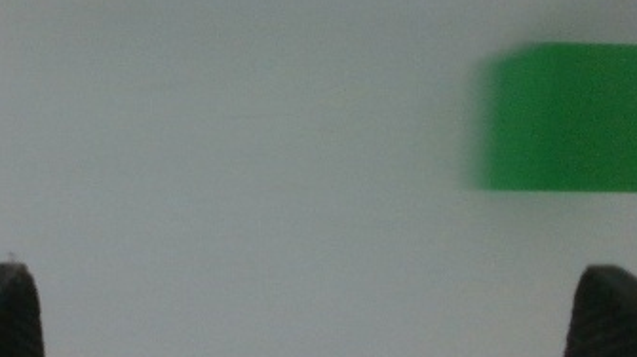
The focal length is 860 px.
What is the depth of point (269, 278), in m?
0.323
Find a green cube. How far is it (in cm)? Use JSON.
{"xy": [582, 120], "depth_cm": 28.5}
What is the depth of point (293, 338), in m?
0.323
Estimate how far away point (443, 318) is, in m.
0.327
